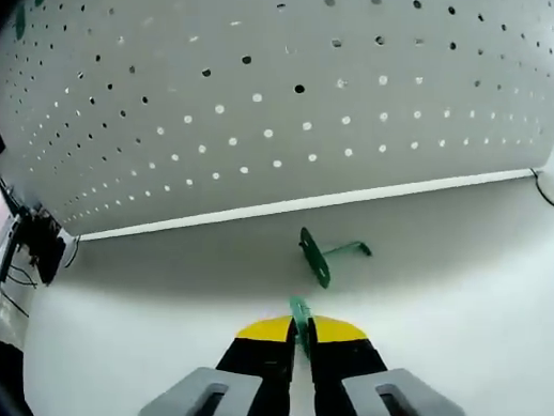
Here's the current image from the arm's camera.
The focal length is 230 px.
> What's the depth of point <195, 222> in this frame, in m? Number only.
0.218
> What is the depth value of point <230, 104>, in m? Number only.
0.129
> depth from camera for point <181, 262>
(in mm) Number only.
188
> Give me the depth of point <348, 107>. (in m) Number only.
0.126
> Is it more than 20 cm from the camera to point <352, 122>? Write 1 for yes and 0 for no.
0
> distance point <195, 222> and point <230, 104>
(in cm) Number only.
13.0
